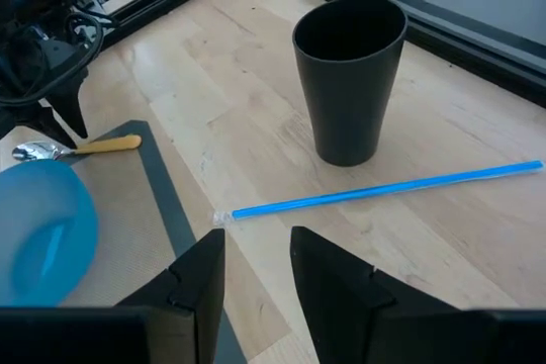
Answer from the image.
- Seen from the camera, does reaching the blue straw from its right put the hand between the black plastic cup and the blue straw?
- No
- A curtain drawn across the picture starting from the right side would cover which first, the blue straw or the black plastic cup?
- The blue straw
